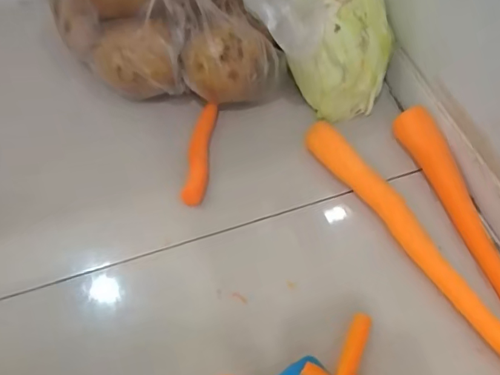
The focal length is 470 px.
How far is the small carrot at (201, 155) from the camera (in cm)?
31.5
